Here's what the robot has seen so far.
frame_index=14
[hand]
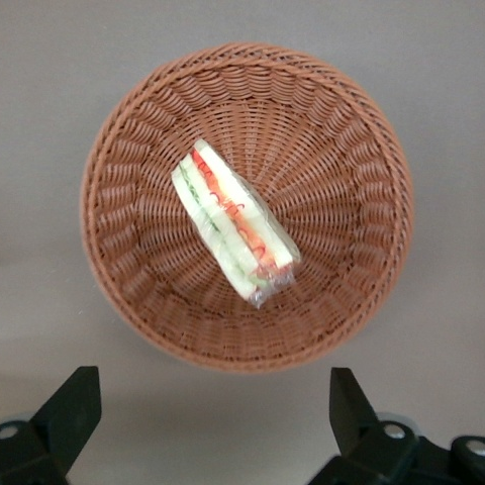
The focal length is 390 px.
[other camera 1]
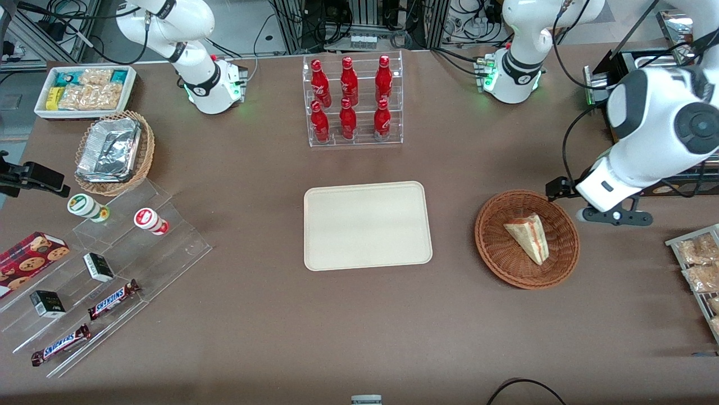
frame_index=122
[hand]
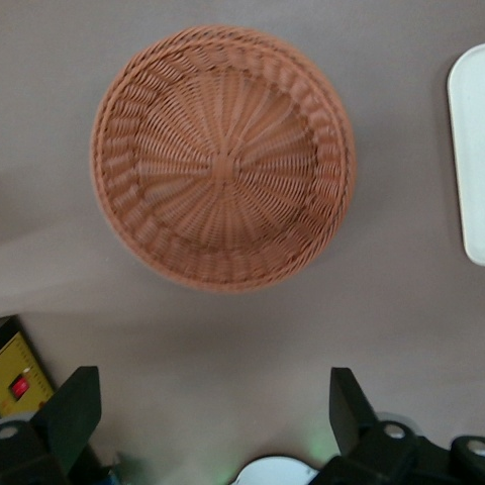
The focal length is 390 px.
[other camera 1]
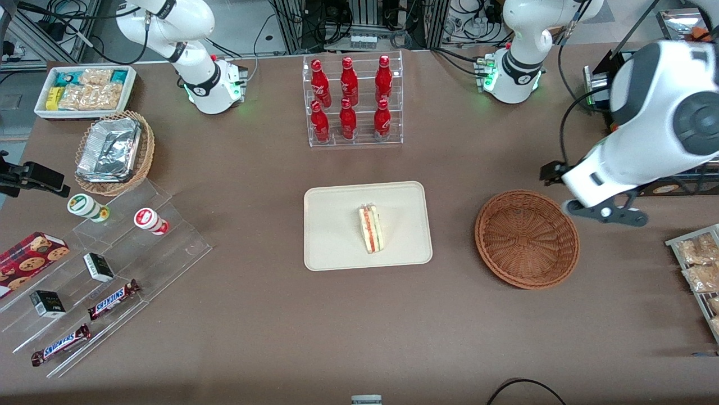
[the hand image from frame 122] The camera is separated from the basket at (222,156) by 46.9cm.
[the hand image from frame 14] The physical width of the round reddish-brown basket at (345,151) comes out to 28.8cm.
